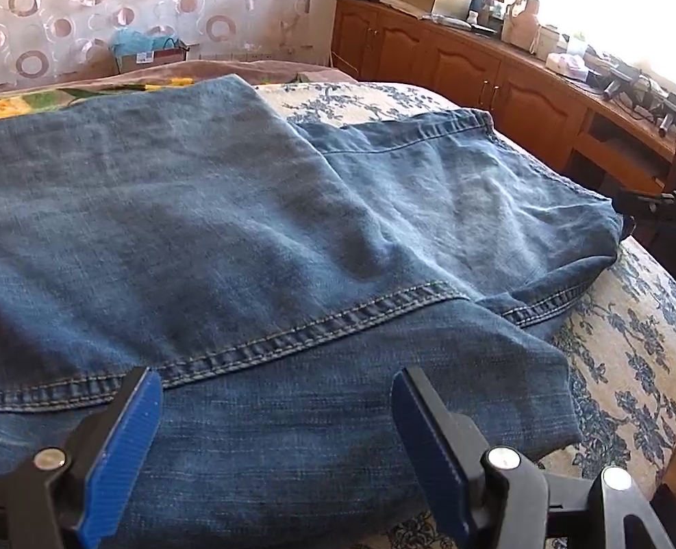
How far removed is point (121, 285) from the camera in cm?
15.1

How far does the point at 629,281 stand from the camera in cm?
28.2

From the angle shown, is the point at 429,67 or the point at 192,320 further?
the point at 429,67

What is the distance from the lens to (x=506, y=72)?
1307 mm

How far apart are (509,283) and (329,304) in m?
0.134

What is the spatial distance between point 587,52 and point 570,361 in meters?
1.656

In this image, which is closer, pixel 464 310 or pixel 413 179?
pixel 464 310

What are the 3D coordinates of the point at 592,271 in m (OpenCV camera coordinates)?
(0.174, -0.001, 0.249)

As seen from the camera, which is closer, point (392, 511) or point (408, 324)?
point (392, 511)

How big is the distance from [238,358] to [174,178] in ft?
0.372

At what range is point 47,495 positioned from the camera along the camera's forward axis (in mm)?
54

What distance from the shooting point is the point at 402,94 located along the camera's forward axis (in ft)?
1.571

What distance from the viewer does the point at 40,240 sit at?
0.153 m

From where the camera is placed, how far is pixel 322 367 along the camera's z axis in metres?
0.137

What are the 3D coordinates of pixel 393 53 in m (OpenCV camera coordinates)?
(0.285, -1.015, 1.760)

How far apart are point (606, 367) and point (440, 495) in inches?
7.55

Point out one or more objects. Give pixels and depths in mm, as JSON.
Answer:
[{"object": "wooden cabinet", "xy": [459, 63], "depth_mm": 1472}, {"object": "pants", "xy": [172, 248], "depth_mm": 167}]

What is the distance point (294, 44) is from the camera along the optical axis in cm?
197.7
